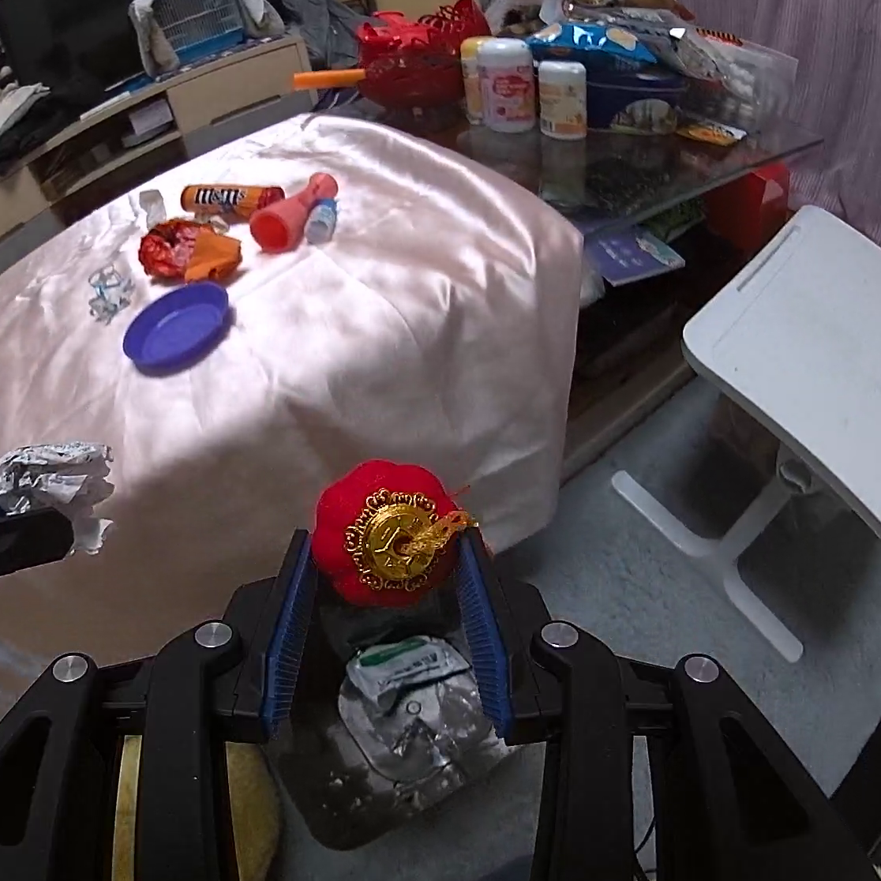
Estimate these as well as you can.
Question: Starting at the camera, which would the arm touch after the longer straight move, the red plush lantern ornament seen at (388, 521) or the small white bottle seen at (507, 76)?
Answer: the small white bottle

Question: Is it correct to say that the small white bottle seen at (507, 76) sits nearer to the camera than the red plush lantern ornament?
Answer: no

